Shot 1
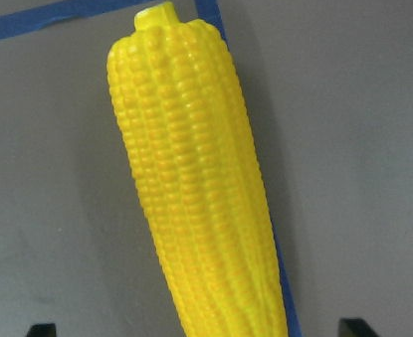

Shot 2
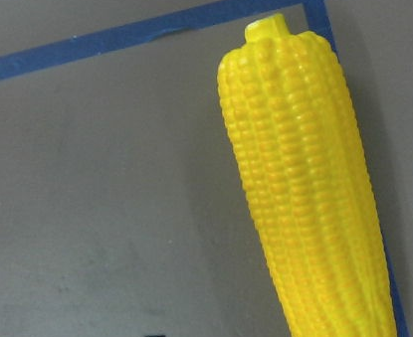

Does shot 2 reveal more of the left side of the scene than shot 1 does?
yes
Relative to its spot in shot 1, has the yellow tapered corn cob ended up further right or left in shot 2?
right
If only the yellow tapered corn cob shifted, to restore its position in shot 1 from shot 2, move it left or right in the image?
left
